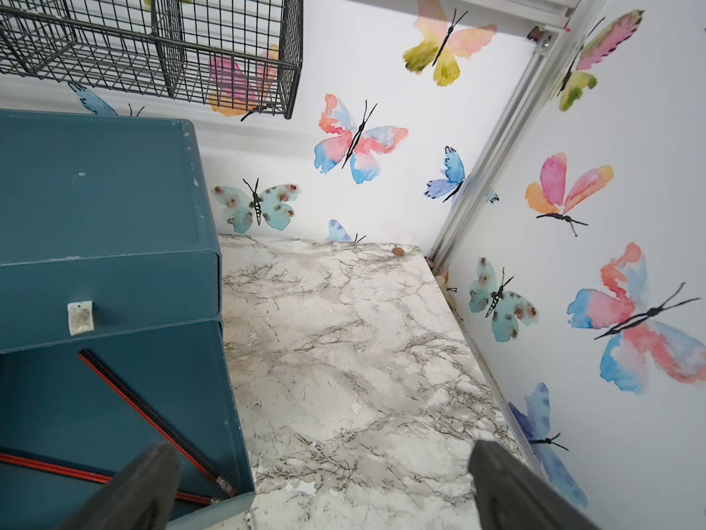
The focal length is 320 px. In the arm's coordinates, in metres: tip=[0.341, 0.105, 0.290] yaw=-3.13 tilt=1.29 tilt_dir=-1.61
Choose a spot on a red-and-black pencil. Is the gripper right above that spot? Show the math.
Red-and-black pencil: pixel (87, 356)
Spot straight below the gripper: below the image
Gap right in the image: about -0.184 m
Gap up in the image: about 0.136 m
Image right, in the arm's axes = (cos(yaw), sin(yaw)) = (cos(-3.13), sin(-3.13)) = (-1.000, -0.012)
Image up, in the arm's axes = (-sin(yaw), cos(yaw)) = (0.012, -1.000)
Move = gap right * image right + gap up * image up = -0.184 * (-1.000, -0.012) + 0.136 * (0.012, -1.000) = (0.186, -0.134) m
Goal = tip + move = (0.341, 0.105) + (0.186, -0.134) = (0.527, -0.029) m
Length of the move = sqrt(0.186^2 + (-0.134)^2) = 0.229 m
Lined up (within 0.02 m)? 0.229 >= 0.02, so no
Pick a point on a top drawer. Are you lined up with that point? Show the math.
Top drawer: pixel (58, 209)
Spot straight below the gripper: below the image
Gap right in the image: about -0.175 m
Gap up in the image: about 0.158 m
Image right, in the arm's axes = (cos(yaw), sin(yaw)) = (cos(-3.13), sin(-3.13)) = (-1.000, -0.012)
Image up, in the arm's axes = (-sin(yaw), cos(yaw)) = (0.012, -1.000)
Move = gap right * image right + gap up * image up = -0.175 * (-1.000, -0.012) + 0.158 * (0.012, -1.000) = (0.177, -0.156) m
Goal = tip + move = (0.341, 0.105) + (0.177, -0.156) = (0.518, -0.051) m
Length of the move = sqrt(0.177^2 + (-0.156)^2) = 0.236 m
Lined up (within 0.02 m)? 0.236 >= 0.02, so no
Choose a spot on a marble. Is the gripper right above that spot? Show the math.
Marble: pixel (367, 405)
Spot straight below the gripper: below the image
Gap right in the image: about 0.117 m
Gap up in the image: about 0.169 m
Image right, in the arm's axes = (cos(yaw), sin(yaw)) = (cos(-3.13), sin(-3.13)) = (-1.000, -0.012)
Image up, in the arm's axes = (-sin(yaw), cos(yaw)) = (0.012, -1.000)
Move = gap right * image right + gap up * image up = 0.117 * (-1.000, -0.012) + 0.169 * (0.012, -1.000) = (-0.115, -0.170) m
Goal = tip + move = (0.341, 0.105) + (-0.115, -0.170) = (0.226, -0.065) m
Length of the move = sqrt((-0.115)^2 + (-0.170)^2) = 0.205 m
Lined up (within 0.02 m)? 0.205 >= 0.02, so no
